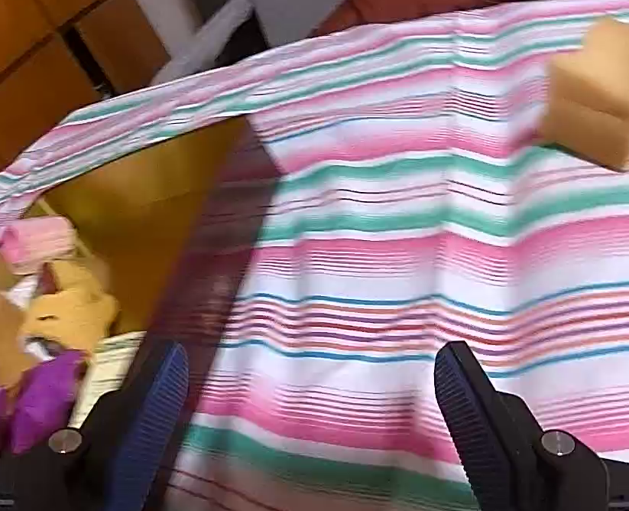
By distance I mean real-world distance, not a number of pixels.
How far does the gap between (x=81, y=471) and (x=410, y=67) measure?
36.6 centimetres

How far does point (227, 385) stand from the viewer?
0.709 ft

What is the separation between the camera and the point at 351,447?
16.9 centimetres

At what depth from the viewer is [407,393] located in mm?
175

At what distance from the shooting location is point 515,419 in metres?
0.09

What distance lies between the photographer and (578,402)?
0.472 ft

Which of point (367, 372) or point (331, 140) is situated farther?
point (331, 140)

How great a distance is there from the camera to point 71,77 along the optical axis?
105.3 cm

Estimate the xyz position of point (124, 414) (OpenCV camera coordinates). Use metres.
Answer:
(-0.036, 0.031, 0.082)

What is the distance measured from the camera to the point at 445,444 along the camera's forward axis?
0.16 m

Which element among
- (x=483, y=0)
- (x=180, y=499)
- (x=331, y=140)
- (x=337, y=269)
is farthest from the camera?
(x=483, y=0)

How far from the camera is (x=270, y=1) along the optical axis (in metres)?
0.95

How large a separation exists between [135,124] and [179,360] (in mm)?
535

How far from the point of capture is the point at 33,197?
581mm

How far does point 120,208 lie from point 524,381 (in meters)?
0.36

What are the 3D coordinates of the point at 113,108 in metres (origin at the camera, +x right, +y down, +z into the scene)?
(-0.318, -0.229, 0.671)

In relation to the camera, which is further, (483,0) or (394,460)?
(483,0)

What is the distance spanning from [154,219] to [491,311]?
273 millimetres

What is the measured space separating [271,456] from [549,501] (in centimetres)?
13.1

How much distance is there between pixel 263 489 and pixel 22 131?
1065 mm

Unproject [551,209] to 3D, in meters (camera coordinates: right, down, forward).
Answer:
(0.115, -0.021, 0.208)

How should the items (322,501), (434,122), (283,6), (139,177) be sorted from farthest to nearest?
(283,6), (139,177), (434,122), (322,501)
